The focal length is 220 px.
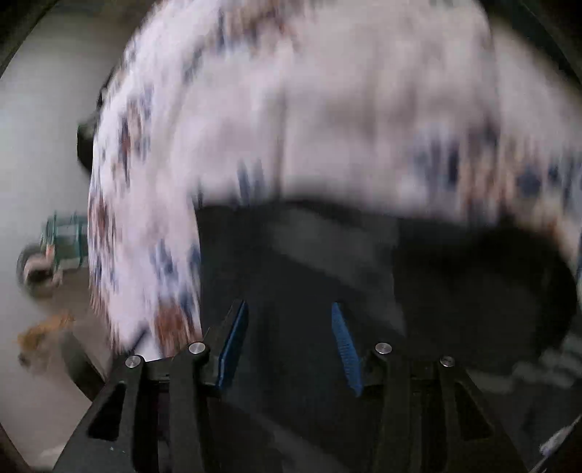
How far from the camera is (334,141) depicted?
0.141 meters

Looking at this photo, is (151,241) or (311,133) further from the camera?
(151,241)

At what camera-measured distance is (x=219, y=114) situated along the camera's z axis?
0.617 feet

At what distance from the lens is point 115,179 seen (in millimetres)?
326

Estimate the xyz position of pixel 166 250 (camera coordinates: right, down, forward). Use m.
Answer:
(-0.154, 0.006, 0.248)

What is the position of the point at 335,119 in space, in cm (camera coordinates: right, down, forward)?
(3.2, -8.8, 13.6)

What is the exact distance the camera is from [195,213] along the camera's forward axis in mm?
214

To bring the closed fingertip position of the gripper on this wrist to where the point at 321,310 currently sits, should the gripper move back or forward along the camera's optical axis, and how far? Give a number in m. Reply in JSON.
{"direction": "forward", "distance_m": 0.027}

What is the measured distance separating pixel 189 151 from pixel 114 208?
264 mm

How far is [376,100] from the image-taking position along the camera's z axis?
0.119m

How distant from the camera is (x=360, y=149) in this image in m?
0.133

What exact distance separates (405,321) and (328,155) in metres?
0.126

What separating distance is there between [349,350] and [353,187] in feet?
0.331

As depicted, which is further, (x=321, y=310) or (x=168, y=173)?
(x=168, y=173)

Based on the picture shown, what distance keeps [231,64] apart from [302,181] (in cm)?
16.6

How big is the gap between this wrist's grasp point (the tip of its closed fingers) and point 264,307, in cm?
5.1

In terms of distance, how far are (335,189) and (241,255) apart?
95 mm

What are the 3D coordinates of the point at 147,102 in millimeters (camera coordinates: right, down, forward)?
(-247, -246, 266)

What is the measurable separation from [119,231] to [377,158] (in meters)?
0.419

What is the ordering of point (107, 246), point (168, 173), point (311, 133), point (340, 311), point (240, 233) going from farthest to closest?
point (107, 246)
point (168, 173)
point (240, 233)
point (311, 133)
point (340, 311)

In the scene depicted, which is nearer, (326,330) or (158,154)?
(326,330)

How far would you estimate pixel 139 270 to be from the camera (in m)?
0.294

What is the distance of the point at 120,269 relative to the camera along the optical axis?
1.123 feet

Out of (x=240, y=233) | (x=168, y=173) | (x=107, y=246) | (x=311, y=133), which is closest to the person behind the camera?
(x=311, y=133)

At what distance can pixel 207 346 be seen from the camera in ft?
0.251

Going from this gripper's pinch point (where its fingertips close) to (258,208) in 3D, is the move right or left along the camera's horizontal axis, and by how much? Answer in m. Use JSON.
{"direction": "left", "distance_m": 0.027}

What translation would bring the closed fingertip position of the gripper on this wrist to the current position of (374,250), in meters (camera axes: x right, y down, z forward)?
(0.055, -0.033, 0.013)
